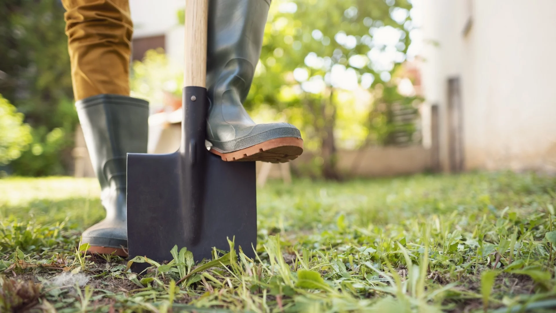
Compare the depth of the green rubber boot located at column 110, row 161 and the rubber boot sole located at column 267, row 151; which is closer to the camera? The rubber boot sole.
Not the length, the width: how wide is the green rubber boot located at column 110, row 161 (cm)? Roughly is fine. 11 centimetres.
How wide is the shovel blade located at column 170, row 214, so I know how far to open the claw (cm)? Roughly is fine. 23 centimetres.
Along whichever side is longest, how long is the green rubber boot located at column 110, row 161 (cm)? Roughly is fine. 32 centimetres.
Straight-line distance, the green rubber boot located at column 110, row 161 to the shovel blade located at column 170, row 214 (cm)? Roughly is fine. 20 centimetres.
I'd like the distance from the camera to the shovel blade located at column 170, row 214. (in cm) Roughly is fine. 77 centimetres.
